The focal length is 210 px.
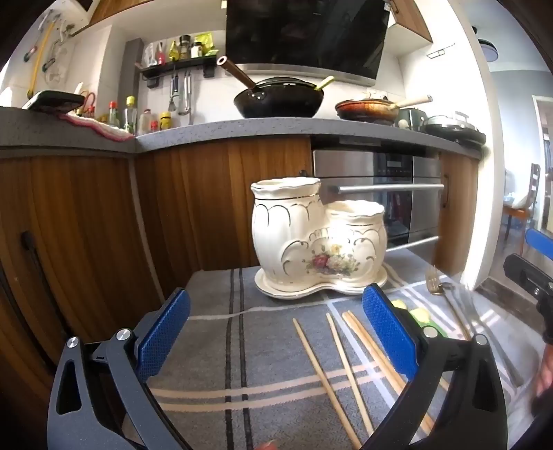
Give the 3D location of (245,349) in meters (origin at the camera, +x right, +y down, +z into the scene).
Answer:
(-0.032, 0.124, 0.193)

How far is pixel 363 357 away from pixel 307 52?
4.062 ft

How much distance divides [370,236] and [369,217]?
0.072 ft

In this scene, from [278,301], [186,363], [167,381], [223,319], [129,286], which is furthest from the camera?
[129,286]

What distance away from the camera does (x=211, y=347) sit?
0.19 m

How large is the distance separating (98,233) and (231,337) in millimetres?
298

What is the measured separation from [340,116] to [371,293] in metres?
1.02

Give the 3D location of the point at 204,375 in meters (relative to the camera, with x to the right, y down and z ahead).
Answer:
(-0.068, 0.137, 0.157)

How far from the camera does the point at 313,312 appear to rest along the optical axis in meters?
0.25

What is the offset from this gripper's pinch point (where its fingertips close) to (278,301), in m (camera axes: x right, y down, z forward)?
(0.002, 0.062, 0.142)

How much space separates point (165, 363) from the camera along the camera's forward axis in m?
0.16

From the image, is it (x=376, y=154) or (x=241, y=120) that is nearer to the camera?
(x=241, y=120)

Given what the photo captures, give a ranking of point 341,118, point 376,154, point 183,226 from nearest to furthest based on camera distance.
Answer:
1. point 183,226
2. point 376,154
3. point 341,118

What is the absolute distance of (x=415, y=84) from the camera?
0.98 metres

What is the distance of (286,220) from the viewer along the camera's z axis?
0.744ft

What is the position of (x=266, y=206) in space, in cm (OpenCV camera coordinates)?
(-1.2, -2.5, 23.5)

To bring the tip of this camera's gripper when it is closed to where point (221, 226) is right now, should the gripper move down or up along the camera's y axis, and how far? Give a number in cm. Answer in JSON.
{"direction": "up", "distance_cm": 4.1}

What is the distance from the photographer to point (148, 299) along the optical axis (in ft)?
1.51

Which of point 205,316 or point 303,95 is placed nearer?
point 205,316

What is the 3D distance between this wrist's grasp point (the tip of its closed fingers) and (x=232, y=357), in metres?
0.12

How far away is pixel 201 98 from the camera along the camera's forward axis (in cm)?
89.0

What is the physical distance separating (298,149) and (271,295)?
39.6cm

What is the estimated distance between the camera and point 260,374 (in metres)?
0.16

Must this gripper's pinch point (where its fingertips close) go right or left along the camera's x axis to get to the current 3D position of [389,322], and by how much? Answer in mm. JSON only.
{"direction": "right", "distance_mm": 49}

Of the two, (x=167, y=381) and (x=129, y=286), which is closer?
(x=167, y=381)

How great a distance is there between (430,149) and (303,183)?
787 mm

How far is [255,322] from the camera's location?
234 mm
